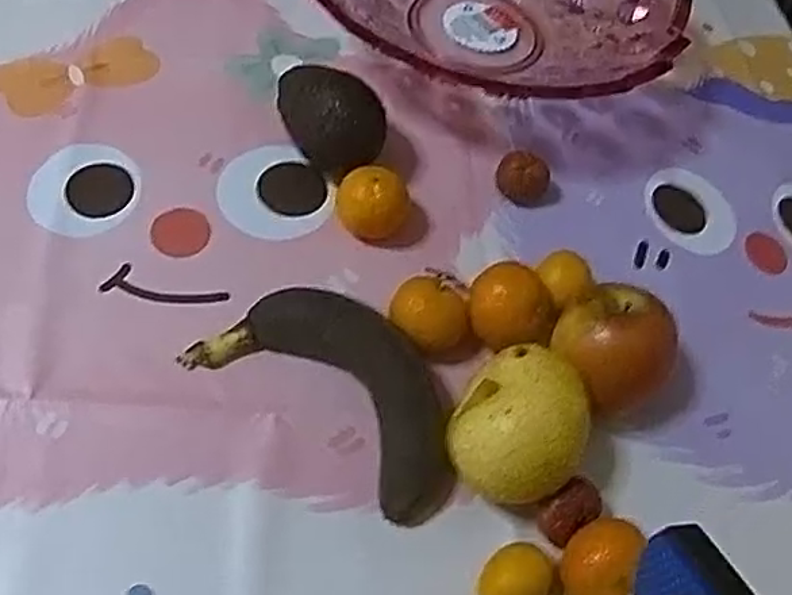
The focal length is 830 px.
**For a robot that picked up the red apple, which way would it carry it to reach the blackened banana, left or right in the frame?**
Left

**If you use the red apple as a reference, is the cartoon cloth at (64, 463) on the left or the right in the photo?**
Left

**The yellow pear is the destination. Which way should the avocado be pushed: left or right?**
Right

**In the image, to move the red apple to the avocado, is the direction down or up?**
Up

